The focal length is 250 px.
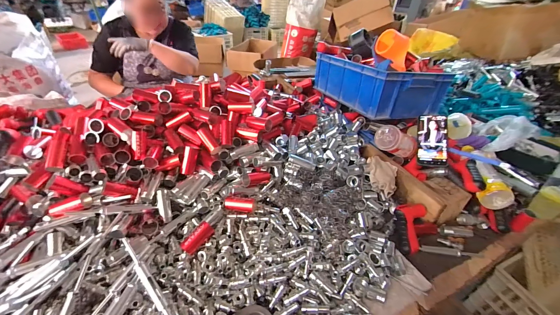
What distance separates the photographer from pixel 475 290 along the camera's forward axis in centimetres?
101.0

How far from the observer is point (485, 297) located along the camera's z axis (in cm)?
98.2

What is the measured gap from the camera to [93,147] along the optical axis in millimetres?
559

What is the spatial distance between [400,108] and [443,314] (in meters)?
0.66

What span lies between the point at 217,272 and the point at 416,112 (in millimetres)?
750

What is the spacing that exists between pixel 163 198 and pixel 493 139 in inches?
34.87

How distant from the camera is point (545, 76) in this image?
1.26m

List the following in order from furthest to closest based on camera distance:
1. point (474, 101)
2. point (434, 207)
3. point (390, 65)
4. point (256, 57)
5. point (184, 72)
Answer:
point (256, 57) → point (184, 72) → point (474, 101) → point (390, 65) → point (434, 207)

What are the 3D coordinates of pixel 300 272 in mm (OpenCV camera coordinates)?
(40, 229, 502)

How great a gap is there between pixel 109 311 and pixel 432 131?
83.3 centimetres

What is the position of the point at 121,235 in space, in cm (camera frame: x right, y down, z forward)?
(-30.2, 14.9, 48.0)

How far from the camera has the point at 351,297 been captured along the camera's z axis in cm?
50.0

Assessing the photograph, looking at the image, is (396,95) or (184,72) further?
(184,72)

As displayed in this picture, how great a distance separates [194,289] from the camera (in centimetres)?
46.0

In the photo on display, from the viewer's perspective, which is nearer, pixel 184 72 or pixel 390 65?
pixel 390 65

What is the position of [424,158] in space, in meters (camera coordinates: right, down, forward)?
(0.399, 0.003, 0.698)

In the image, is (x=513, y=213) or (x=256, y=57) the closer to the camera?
(x=513, y=213)

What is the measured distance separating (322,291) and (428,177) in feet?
1.36

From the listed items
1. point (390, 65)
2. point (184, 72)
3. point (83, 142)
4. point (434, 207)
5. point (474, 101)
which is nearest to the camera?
point (83, 142)

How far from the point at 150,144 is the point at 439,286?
0.71 meters

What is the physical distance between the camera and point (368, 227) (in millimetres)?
595

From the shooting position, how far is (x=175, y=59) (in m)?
1.28

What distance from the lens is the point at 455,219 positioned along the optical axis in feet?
2.23
